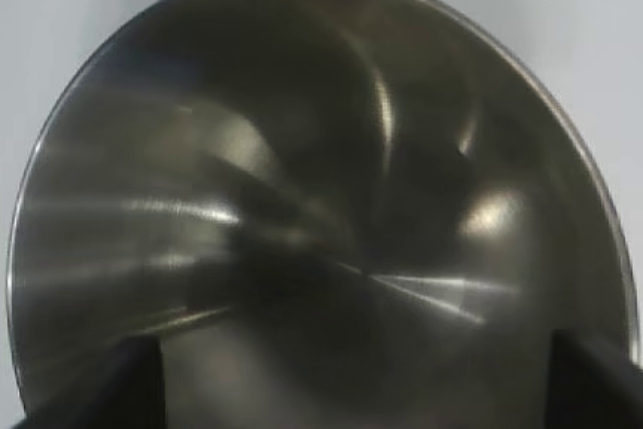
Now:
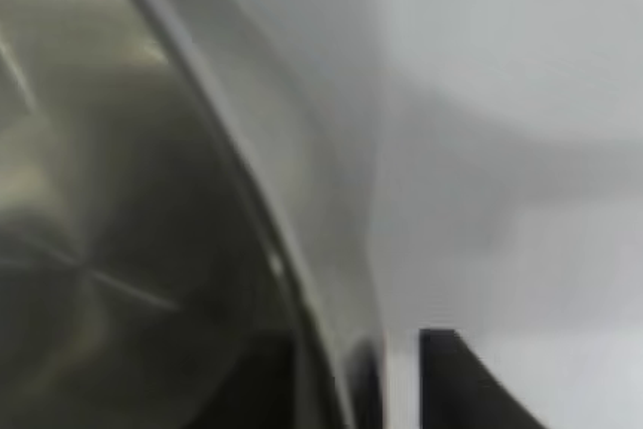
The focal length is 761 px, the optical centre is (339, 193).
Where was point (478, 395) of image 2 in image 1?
on the gripper
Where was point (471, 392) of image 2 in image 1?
on the gripper
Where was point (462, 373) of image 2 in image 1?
on the gripper
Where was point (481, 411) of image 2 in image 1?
on the gripper
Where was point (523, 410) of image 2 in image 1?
on the gripper
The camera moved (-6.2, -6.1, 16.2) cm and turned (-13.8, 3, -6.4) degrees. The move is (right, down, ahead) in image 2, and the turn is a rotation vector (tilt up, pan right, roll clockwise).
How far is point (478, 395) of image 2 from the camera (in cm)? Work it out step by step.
In image 1: it moves with the camera, so can't triangulate
Estimated depth: about 9.5 cm
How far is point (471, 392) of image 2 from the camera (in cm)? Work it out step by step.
In image 1: it moves with the camera, so can't triangulate
Estimated depth: about 9.6 cm
